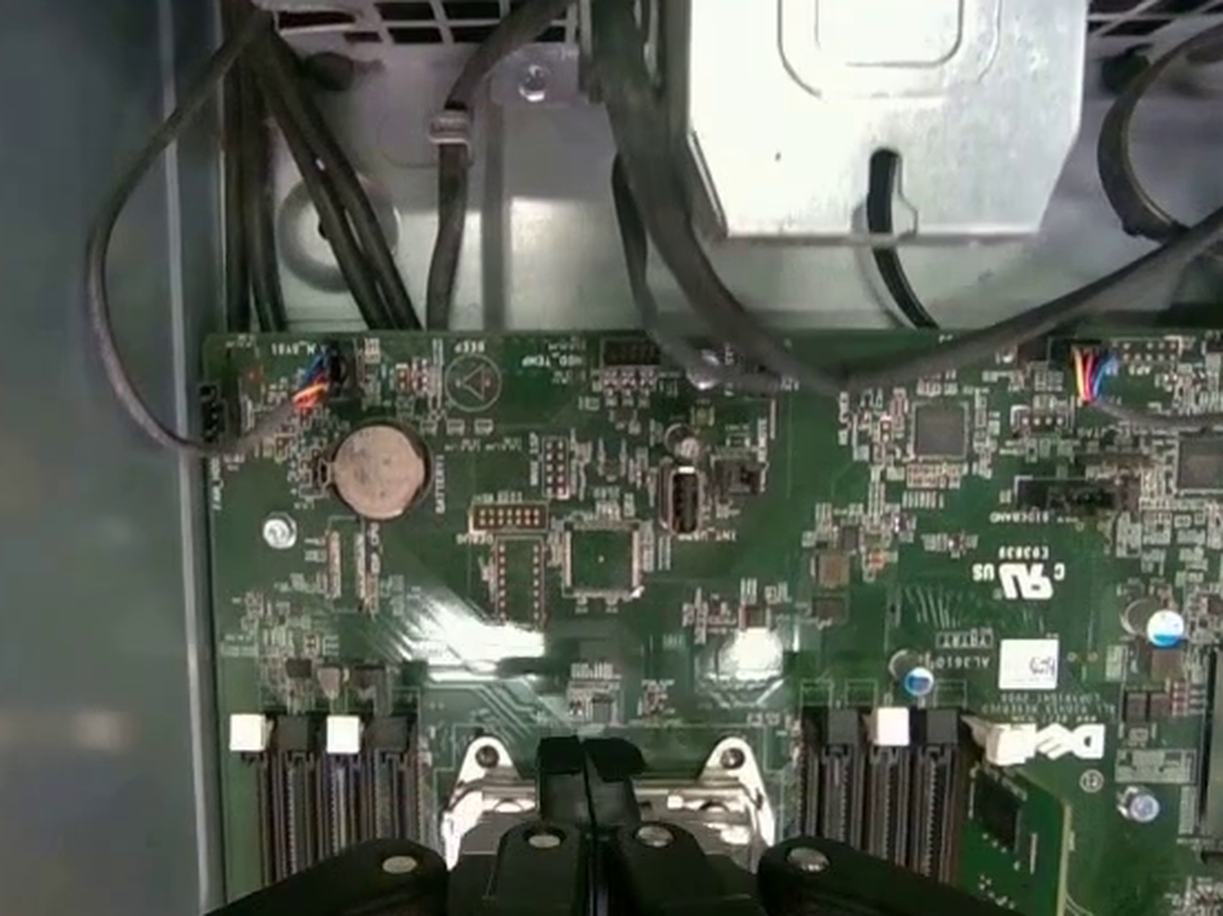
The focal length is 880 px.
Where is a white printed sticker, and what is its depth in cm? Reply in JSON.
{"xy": [1029, 662], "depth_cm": 19.6}
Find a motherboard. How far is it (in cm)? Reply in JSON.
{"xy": [921, 625], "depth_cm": 19.6}
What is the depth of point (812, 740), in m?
0.19
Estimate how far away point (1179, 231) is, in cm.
17.3
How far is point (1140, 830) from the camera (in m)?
0.20
